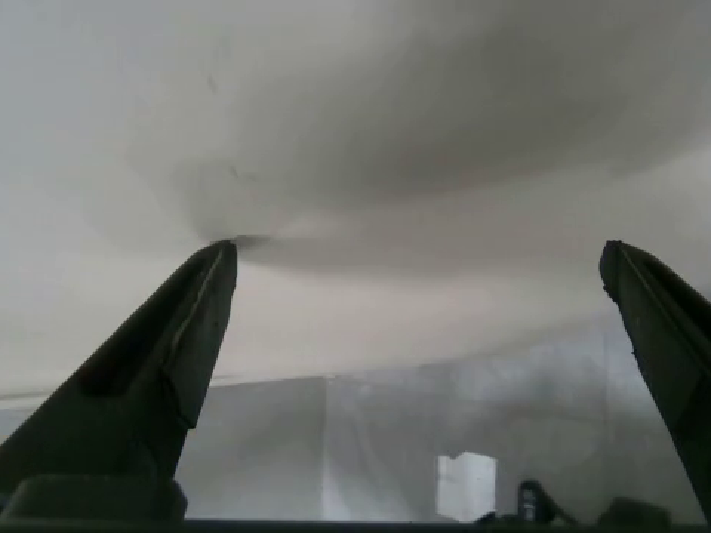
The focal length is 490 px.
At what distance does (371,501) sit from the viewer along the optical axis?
0.928 meters

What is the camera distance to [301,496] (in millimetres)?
944

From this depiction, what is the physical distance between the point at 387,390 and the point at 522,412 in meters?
0.276

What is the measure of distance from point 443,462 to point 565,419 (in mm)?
240

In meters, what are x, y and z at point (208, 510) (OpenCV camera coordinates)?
(-0.246, 0.409, 0.823)

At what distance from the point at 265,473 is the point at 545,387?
52.9cm

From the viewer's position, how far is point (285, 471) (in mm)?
921

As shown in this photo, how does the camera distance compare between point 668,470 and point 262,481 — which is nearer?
point 668,470

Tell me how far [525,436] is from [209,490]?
526mm

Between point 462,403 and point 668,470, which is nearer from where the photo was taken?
point 668,470

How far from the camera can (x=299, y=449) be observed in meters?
0.946

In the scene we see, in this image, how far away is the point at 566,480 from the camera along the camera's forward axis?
0.653 metres

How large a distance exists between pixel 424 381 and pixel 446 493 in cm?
18.9

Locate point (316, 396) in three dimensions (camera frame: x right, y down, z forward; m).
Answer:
(-0.078, 0.260, 0.978)

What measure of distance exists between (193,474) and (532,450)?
541mm

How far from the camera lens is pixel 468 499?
0.772 m

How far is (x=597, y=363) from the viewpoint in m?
0.622

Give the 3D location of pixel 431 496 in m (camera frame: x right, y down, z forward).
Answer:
(0.132, 0.397, 0.825)

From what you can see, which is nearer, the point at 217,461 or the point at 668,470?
the point at 668,470

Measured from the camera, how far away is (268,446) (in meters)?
0.902

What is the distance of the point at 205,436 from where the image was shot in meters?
0.825
